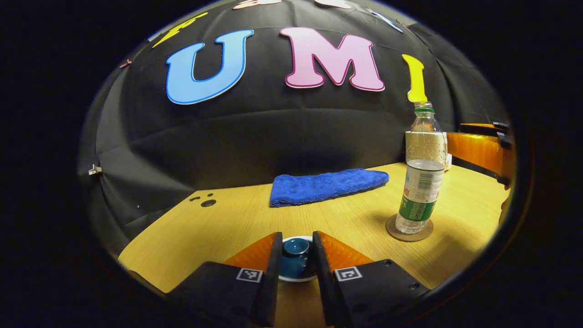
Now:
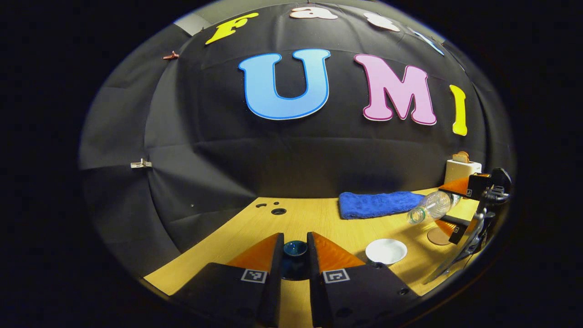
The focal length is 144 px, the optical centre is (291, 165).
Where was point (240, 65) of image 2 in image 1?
[168, 60]
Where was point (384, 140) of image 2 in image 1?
[315, 109]
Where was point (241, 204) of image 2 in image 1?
[179, 200]
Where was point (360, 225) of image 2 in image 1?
[291, 214]
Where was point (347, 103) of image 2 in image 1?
[268, 75]
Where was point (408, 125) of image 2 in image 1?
[347, 93]
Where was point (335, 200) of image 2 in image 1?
[271, 186]
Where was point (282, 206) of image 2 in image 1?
[213, 197]
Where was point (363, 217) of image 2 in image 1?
[296, 203]
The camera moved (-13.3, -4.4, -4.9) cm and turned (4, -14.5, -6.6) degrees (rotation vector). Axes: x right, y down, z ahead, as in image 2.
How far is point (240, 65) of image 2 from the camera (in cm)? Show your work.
Match in image 1: (168, 60)
Lens distortion: too large to triangulate
Depth ≈ 38.9 cm
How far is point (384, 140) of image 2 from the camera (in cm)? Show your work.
Match in image 1: (315, 109)
Lens distortion: too large to triangulate
Depth ≈ 41.6 cm
